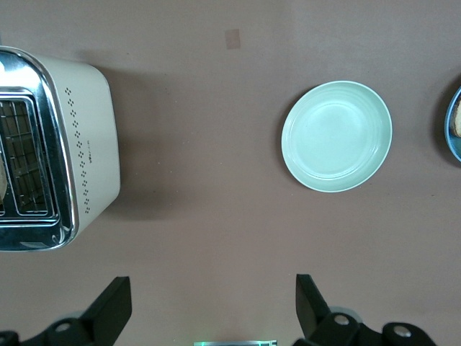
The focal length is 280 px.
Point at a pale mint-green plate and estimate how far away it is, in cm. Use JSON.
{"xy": [336, 135], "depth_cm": 50.8}
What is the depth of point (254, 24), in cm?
45.8
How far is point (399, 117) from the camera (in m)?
0.510
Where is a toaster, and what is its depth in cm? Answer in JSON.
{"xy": [60, 166], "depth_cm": 33.1}
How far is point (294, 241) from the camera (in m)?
0.577
